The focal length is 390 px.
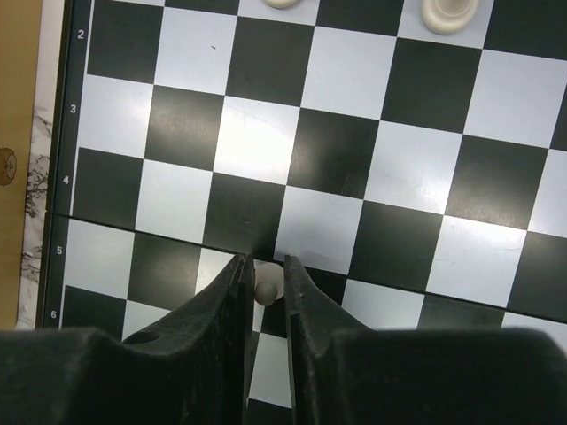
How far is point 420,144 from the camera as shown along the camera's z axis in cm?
14.9

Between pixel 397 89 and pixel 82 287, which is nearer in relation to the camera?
pixel 397 89

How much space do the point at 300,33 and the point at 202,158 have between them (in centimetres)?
6.4

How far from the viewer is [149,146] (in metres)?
0.165

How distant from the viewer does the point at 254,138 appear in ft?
0.519

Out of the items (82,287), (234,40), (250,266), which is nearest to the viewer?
(250,266)

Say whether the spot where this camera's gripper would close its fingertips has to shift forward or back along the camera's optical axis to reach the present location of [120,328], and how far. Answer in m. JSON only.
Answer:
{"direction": "forward", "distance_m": 0.028}

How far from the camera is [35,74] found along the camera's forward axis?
0.186 m

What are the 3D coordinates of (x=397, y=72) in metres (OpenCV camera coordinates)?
(0.044, -0.054, 0.148)

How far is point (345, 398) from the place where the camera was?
1.19 inches

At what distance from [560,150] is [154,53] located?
0.164m

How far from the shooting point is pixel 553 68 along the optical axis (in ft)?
0.460

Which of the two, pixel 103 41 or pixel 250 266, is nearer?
pixel 250 266

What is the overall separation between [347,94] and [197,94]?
0.062m

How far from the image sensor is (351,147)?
0.502ft

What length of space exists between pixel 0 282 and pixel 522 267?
0.778 feet

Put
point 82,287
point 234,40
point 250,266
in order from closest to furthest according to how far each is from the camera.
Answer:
point 250,266 → point 234,40 → point 82,287

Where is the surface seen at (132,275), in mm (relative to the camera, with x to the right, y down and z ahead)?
(-68, 29, 173)

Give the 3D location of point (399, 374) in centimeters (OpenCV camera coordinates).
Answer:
(0.9, 1.3, 3.1)

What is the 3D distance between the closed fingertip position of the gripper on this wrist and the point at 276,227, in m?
0.018

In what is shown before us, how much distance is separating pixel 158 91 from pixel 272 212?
0.231ft

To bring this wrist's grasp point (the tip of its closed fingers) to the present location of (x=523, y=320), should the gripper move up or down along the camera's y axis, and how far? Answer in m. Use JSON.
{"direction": "down", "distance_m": 0.023}

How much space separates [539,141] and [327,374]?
0.147m

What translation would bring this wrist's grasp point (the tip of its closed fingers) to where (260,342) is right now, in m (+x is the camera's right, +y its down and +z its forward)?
(-0.004, 0.037, 0.018)

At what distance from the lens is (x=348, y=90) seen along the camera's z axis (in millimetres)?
151

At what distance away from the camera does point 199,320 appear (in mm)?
84
